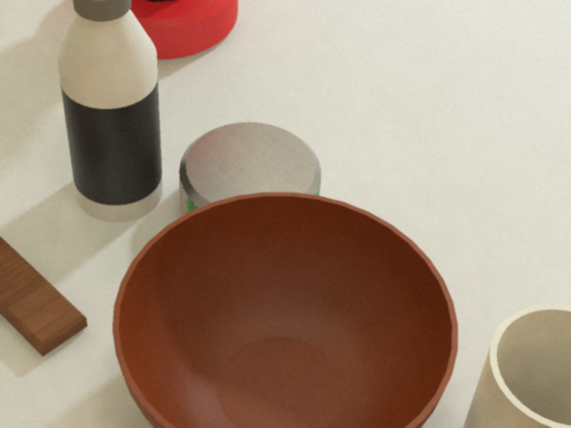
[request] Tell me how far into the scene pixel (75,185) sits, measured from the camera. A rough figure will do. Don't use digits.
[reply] Sixty-three centimetres.
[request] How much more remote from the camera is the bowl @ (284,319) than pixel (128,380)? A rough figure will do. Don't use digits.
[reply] Ten centimetres.
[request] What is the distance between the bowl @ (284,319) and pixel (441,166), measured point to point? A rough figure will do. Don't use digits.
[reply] Seventeen centimetres.
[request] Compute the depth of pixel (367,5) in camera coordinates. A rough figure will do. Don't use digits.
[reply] Eighty centimetres.
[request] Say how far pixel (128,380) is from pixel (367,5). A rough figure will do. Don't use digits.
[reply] Forty-two centimetres.
